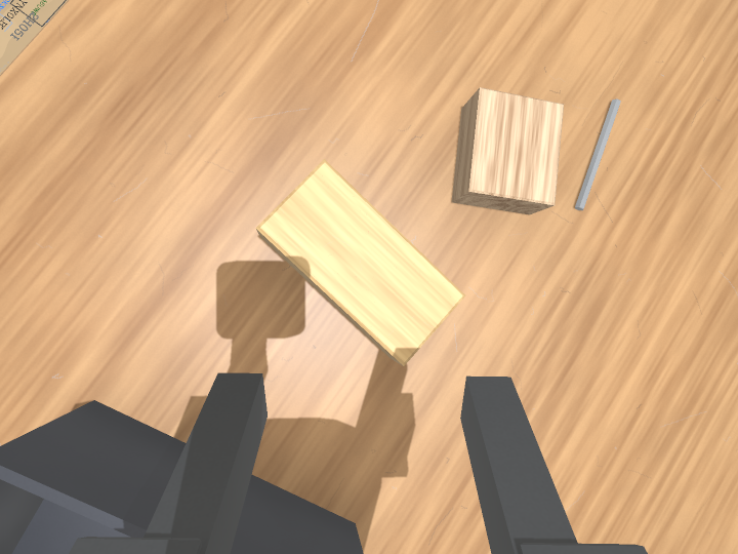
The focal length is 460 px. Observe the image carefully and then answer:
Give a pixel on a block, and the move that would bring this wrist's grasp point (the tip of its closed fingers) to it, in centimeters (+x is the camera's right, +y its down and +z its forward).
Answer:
(360, 263), offset (-0.3, -3.9, 7.5)

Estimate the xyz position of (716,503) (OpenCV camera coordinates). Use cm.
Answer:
(19.6, 12.7, 26.2)

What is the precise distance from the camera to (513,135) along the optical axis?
0.738 feet

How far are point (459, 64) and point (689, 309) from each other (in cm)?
19.0

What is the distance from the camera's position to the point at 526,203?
0.754 ft

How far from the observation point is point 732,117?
0.908 ft

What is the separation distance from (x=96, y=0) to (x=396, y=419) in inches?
9.89

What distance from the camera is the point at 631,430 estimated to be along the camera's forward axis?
256 mm

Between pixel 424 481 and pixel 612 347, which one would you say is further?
pixel 612 347

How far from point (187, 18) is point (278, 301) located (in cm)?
14.7

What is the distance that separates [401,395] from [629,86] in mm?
218

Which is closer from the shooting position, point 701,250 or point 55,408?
point 55,408

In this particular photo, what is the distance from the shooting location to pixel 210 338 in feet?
0.73

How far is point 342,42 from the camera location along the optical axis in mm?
241

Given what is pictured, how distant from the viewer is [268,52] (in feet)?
0.77

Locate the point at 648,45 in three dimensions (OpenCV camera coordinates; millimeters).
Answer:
(163, -135, 270)

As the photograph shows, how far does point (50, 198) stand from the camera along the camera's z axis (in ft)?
0.71
